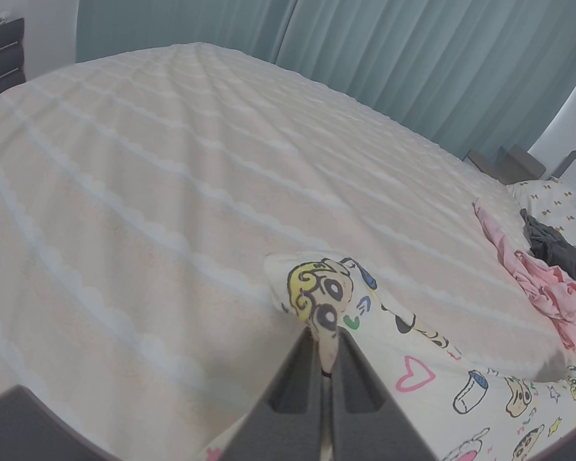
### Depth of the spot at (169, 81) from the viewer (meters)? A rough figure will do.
0.40 meters

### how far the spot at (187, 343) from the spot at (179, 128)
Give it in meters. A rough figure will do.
0.29 meters

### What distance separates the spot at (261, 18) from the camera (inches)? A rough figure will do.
32 inches

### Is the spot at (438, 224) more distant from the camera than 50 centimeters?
no

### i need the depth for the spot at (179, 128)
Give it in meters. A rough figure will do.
0.30 meters

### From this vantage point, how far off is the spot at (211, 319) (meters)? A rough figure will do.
0.15 meters

